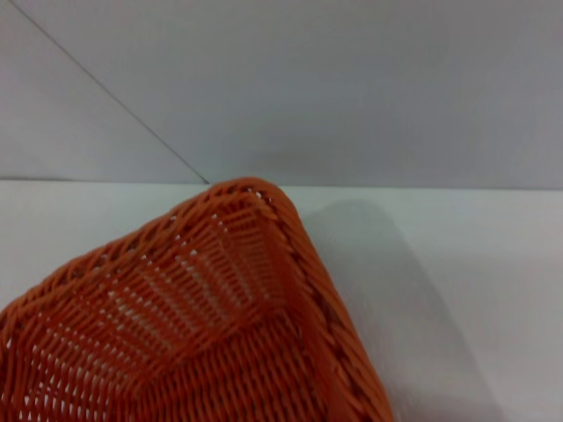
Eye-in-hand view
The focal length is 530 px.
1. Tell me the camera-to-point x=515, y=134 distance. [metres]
0.256 metres.
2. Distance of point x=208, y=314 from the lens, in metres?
0.324 metres.
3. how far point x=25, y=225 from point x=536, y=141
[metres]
0.445 metres.
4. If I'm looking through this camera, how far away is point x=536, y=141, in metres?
0.256 metres.
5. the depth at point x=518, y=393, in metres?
0.245 metres.
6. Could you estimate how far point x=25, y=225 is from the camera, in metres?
0.506 metres.
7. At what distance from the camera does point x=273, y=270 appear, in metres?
0.308 metres.
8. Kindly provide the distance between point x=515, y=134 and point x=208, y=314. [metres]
0.197 metres.
